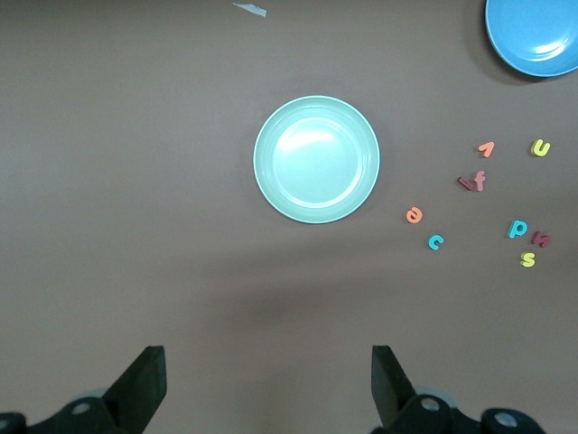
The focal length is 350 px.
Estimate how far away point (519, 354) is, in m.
0.617
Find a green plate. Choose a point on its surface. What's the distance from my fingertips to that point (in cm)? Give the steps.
Where the fingertips would meet: pixel (269, 353), depth ~ 16.4 cm
Green plate: pixel (316, 160), depth ~ 56.4 cm
Forward = object depth - fingertip depth = 56.4 - 16.4 = 40.0 cm
Right of the fingertips ~ 5.0 cm
Down from the fingertips ~ -15.9 cm
Straight-line distance = sqrt(forward**2 + right**2 + down**2) = sqrt(40.0**2 + 5.0**2 + (-15.9)**2) = 43.3 cm
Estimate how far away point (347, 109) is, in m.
0.544
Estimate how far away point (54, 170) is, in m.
0.569
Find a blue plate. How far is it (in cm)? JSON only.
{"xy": [533, 37], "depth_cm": 54.6}
